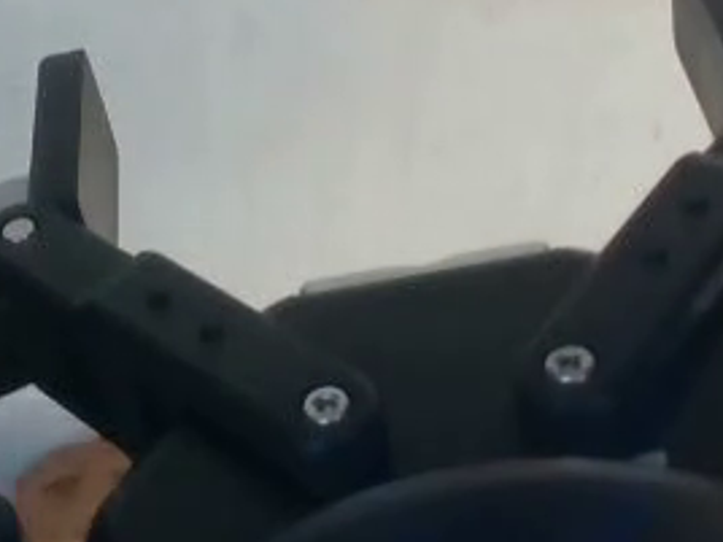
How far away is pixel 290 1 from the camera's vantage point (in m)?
0.377

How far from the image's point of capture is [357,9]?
1.249 ft

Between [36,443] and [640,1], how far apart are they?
0.680 ft

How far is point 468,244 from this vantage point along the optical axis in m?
0.432

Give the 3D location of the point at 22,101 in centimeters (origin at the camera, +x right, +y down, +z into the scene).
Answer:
(-8.1, -4.1, 38.6)

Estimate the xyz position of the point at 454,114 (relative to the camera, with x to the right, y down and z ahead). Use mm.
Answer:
(23, -38, 405)

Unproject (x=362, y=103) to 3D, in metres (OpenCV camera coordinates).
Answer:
(0.000, -0.041, 0.399)

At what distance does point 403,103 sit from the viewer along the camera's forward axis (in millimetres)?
400

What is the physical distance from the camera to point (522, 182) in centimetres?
42.1

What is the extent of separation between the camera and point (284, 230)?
42.2 cm

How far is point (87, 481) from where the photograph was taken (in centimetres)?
44.7

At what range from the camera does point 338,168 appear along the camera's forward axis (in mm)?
411

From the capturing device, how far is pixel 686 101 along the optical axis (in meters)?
0.410
